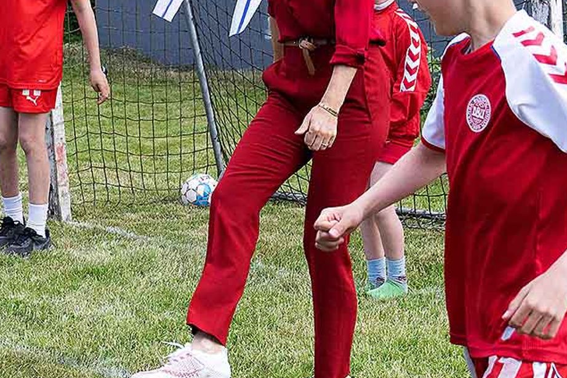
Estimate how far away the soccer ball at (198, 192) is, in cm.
748.4
